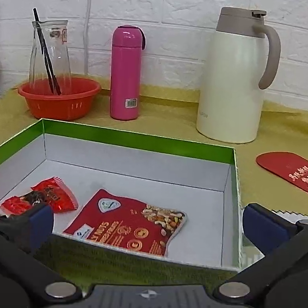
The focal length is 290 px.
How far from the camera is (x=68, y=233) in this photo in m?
0.301

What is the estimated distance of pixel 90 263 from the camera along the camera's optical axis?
0.218 m

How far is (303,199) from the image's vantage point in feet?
1.301

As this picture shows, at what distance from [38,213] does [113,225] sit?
20.3cm

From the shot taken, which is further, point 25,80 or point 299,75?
point 25,80

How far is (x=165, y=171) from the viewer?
16.03 inches

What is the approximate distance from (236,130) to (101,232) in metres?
0.363

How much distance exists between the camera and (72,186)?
39.1cm

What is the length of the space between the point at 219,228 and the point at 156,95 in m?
0.418

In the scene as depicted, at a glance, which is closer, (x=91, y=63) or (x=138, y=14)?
(x=138, y=14)

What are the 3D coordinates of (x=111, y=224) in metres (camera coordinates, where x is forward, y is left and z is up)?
(0.310, 0.045, -0.076)

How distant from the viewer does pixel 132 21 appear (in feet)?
2.078

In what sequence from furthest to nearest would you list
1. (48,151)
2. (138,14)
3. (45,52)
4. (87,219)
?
1. (138,14)
2. (45,52)
3. (48,151)
4. (87,219)

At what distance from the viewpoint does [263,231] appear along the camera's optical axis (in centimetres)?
11.5

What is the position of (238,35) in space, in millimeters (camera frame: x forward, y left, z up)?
(496, -157, 215)

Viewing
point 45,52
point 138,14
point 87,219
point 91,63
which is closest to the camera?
point 87,219

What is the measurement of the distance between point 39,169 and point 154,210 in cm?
19.0

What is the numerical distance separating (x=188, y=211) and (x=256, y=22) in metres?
0.363

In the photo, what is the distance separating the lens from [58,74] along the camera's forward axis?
1.975ft

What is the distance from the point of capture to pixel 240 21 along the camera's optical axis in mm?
489

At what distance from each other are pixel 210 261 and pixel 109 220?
11.7 centimetres

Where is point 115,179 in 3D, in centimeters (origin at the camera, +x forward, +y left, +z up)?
(41.3, 5.3, -3.7)

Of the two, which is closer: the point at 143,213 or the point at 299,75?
the point at 143,213
